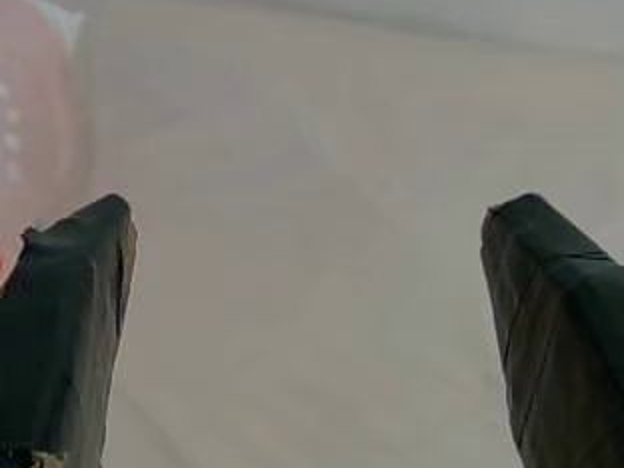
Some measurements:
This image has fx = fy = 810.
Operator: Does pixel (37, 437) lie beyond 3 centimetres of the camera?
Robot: yes
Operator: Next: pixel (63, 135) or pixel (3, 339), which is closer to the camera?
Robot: pixel (3, 339)
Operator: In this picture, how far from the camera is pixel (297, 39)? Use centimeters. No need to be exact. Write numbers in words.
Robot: eighty-four centimetres
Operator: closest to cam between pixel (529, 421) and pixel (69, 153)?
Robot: pixel (529, 421)
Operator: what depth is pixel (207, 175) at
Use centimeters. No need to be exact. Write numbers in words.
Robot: sixty-four centimetres
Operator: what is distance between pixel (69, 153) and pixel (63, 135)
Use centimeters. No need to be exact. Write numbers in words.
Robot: two centimetres
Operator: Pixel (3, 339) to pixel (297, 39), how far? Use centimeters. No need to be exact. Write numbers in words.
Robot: eighty centimetres
